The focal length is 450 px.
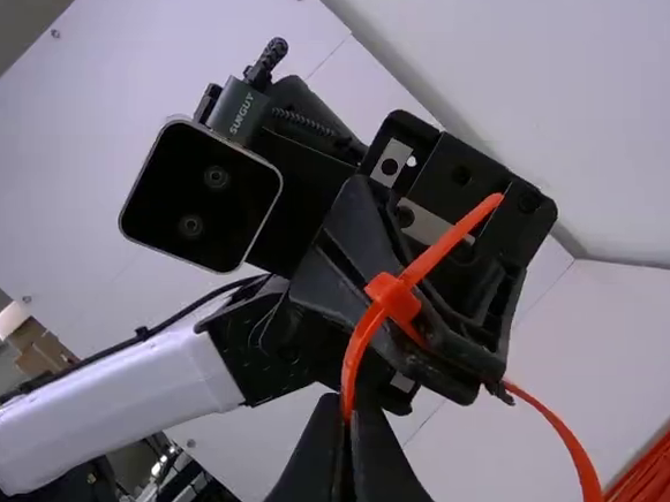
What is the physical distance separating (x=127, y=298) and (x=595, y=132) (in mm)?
798

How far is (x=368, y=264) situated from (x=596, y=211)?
73.7cm

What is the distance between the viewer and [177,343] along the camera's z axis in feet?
0.854

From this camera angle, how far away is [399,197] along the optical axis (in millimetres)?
143

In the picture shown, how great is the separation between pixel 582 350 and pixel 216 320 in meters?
0.603

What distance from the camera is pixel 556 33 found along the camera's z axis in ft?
1.622

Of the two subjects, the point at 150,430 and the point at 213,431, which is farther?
the point at 213,431

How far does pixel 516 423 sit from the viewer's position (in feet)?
2.135

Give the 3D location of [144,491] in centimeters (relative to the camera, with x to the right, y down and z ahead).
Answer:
(-74.5, 94.3, 178.0)

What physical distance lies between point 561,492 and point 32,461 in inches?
20.31

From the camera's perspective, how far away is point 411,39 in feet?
2.503

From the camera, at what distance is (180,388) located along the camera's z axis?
0.873 feet

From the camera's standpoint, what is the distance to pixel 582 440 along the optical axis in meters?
0.532

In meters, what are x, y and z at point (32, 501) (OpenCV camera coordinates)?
(-0.204, 0.170, 0.310)

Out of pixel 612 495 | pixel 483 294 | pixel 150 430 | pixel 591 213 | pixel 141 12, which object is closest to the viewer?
pixel 483 294

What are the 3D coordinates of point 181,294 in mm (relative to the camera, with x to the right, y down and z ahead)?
(-279, 79, 834)

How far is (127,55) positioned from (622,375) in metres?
0.927

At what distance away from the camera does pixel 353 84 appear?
833 mm

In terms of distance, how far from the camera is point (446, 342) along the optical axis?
0.080 m

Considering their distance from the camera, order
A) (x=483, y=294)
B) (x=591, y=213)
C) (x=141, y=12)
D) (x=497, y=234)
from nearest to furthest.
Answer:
(x=483, y=294)
(x=497, y=234)
(x=591, y=213)
(x=141, y=12)

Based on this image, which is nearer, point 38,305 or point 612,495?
point 612,495

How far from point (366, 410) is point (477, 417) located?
73.9cm
